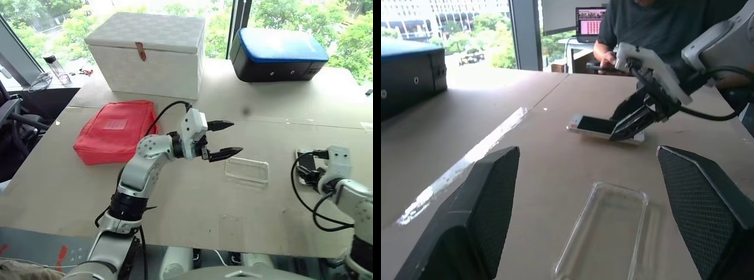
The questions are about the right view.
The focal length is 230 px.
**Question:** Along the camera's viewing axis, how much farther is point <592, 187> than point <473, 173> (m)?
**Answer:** 0.194 metres.

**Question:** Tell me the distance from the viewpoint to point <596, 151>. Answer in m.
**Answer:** 0.327 metres.

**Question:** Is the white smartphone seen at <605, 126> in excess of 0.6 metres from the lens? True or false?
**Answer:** False.

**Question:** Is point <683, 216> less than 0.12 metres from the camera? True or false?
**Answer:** True.

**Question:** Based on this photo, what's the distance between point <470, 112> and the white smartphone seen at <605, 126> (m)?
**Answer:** 0.274 metres.

